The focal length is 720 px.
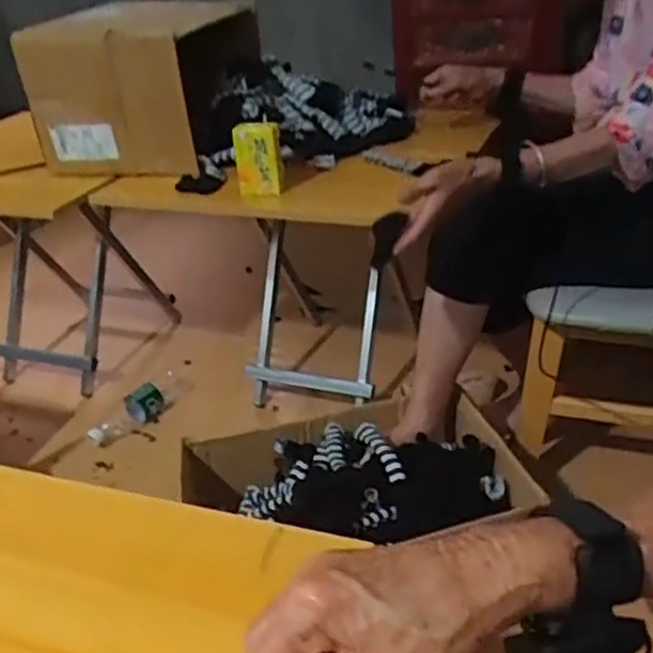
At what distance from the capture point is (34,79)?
1213 millimetres

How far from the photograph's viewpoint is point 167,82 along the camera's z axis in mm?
1122

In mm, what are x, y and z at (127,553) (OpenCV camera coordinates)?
(-146, 166, 530)

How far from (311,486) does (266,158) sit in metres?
0.499

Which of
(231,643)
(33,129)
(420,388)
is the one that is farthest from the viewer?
(33,129)

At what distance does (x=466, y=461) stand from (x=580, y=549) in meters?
0.717

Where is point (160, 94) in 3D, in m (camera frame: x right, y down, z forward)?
(-0.262, -0.366, 1.144)

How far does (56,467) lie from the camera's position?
1.417m

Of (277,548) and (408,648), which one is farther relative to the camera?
(277,548)

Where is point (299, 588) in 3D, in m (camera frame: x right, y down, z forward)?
(-0.012, 0.114, 0.314)

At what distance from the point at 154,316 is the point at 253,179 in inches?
33.82

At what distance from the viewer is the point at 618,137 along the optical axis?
913 mm

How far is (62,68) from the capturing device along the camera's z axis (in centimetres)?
119.0

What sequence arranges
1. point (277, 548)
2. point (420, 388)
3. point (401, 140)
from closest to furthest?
1. point (277, 548)
2. point (420, 388)
3. point (401, 140)

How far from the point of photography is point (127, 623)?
1.558 feet

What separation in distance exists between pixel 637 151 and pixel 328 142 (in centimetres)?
53.7

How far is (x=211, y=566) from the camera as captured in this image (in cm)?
51.9

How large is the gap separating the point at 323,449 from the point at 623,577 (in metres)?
0.770

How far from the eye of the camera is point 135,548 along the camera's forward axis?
20.97 inches

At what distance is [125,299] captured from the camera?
1880mm

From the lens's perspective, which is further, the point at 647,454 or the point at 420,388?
the point at 647,454

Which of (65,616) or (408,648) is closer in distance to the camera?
(408,648)

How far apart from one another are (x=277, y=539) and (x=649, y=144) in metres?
0.716
